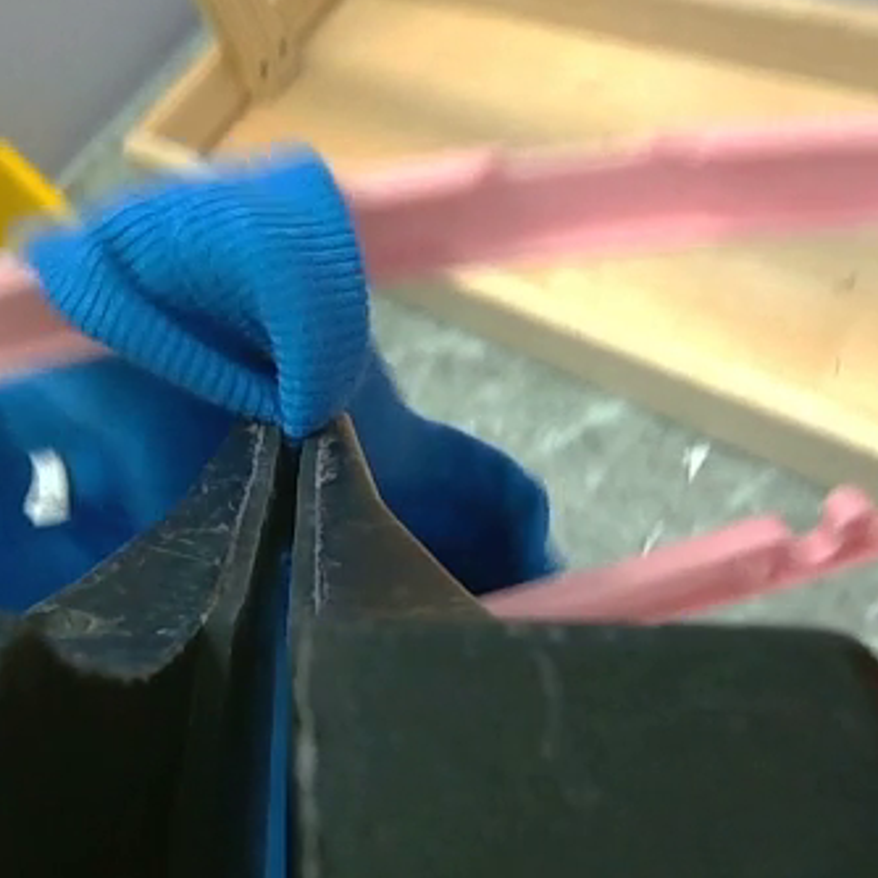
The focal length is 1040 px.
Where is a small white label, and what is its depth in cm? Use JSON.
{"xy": [46, 492], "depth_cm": 24.0}
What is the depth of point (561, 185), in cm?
14.3
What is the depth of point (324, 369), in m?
0.130
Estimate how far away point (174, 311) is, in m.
0.139
